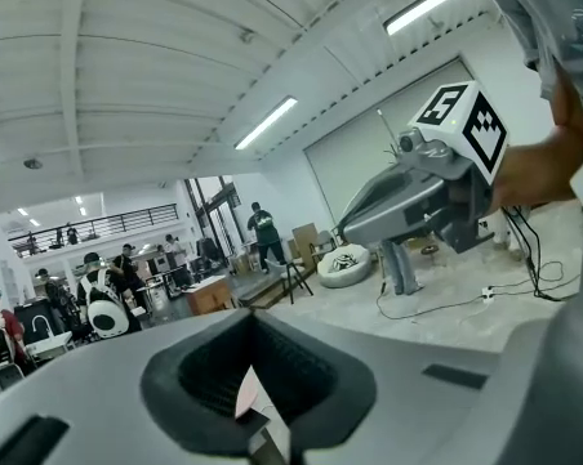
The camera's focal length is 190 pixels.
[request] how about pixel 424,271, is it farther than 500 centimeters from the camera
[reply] nope
